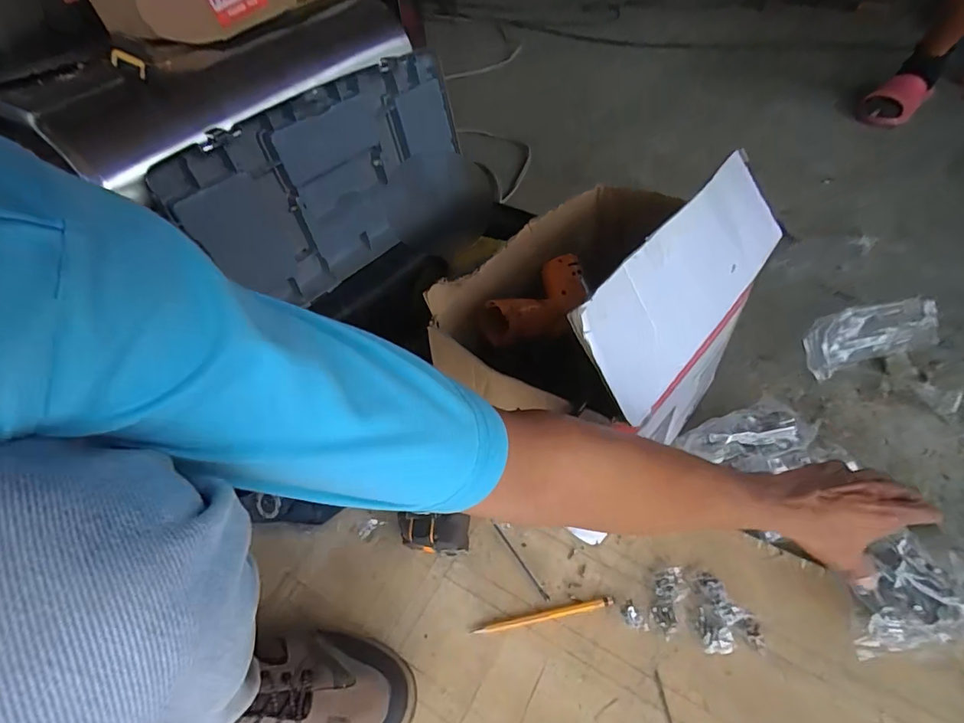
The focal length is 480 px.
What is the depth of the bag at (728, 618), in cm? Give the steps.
Edges: (709, 573), (709, 654)
True size across the line of sight ≈ 8.1 cm
Size in pixels = 654 − 573 = 81 px
Depth = focal length × true size ÷ size in pixels = 480 × 8.1 ÷ 81 = 48.0 cm
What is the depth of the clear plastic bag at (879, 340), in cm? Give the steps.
Edges: (805, 354), (937, 312)
True size across the line of sight ≈ 18.6 cm
Size in pixels = √((937 − 805)² + (354 − 312)²) = 139 px
Depth = focal length × true size ÷ size in pixels = 480 × 18.6 ÷ 139 = 64.2 cm
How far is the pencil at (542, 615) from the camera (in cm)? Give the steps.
Edges: (471, 631), (612, 599)
True size across the line of sight ≈ 14.9 cm
Size in pixels = √((612 − 471)² + (631 − 599)²) = 145 px
Depth = focal length × true size ÷ size in pixels = 480 × 14.9 ÷ 145 = 49.3 cm
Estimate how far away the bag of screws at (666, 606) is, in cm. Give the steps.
Edges: (671, 566), (664, 636)
True size across the line of sight ≈ 7.3 cm
Size in pixels = √((671 − 664)² + (636 − 566)²) = 70 px
Depth = focal length × true size ÷ size in pixels = 480 × 7.3 ÷ 70 = 50.1 cm
